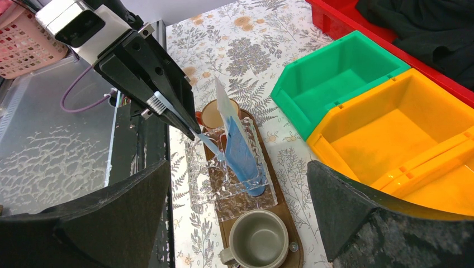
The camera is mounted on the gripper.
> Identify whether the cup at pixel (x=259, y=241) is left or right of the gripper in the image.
right
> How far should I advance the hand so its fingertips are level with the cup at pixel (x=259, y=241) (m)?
0.013
